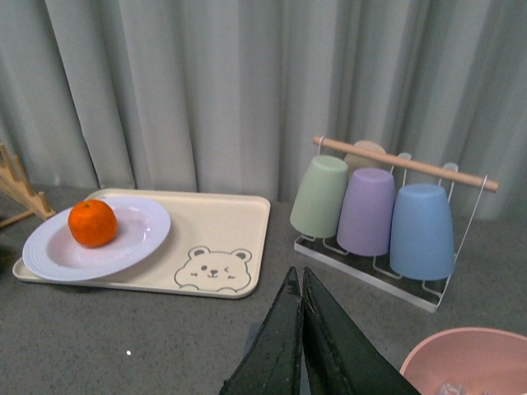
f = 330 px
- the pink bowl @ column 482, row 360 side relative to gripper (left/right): right
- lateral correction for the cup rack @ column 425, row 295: right
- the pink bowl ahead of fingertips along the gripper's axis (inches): 4
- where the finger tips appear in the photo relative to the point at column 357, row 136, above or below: below
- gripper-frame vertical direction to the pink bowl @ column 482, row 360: down
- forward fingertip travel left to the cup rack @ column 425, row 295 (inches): 10
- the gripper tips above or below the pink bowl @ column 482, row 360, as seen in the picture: above
